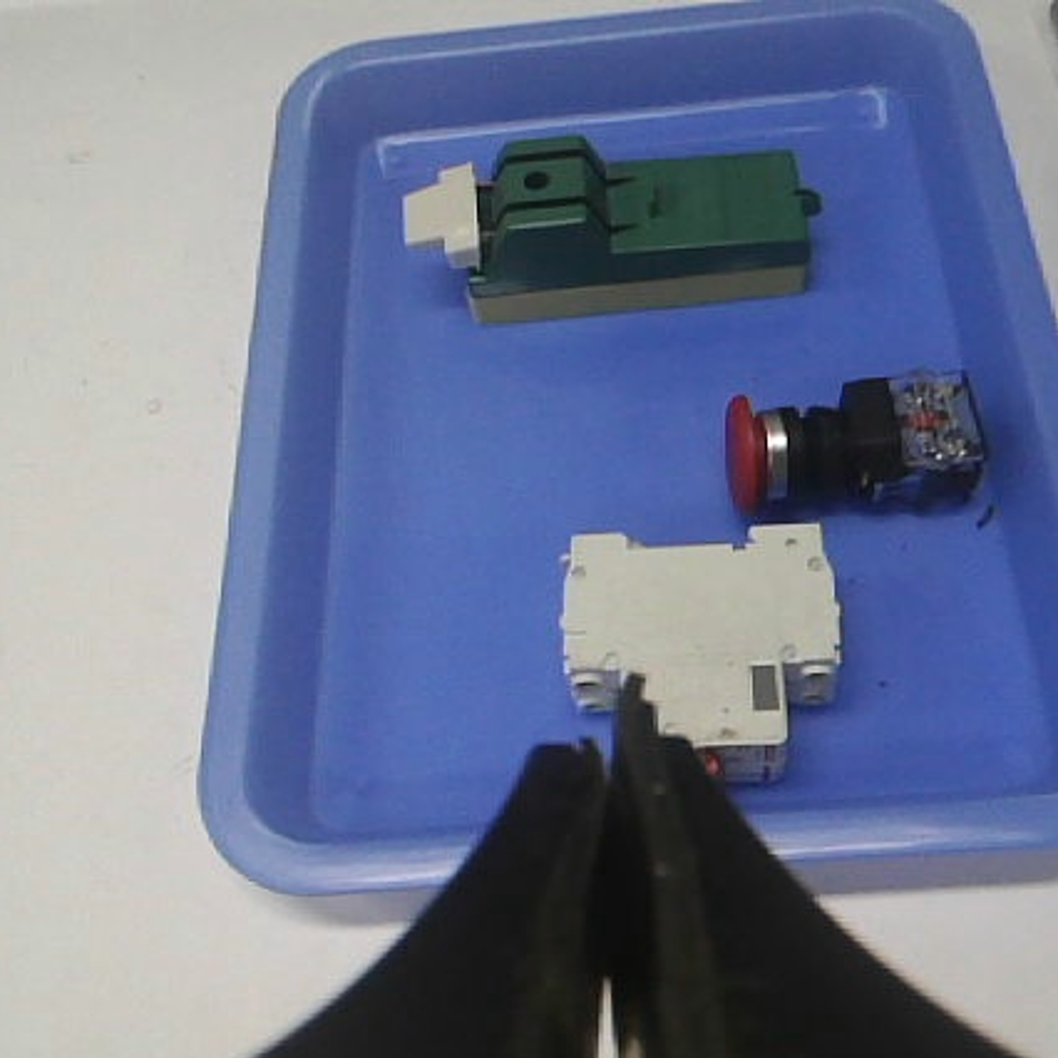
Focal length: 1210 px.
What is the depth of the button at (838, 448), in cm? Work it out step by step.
Actual size ≈ 7.8 cm
Edges: (726, 463), (982, 431)
Apparent size = sqrt((982 - 726)^2 + (463 - 431)^2) = 258 px
Distance from the camera = focal length * actual size / apparent size = 1210 * 7.8 / 258 = 36.6 cm
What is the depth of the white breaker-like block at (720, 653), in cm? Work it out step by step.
Actual size ≈ 7.6 cm
Edges: (564, 662), (839, 647)
Apparent size = sqrt((839 - 564)^2 + (662 - 647)^2) = 275 px
Distance from the camera = focal length * actual size / apparent size = 1210 * 7.6 / 275 = 33.4 cm
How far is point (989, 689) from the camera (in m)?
0.36
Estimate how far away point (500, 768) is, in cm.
36.1
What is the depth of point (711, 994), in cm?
7.3
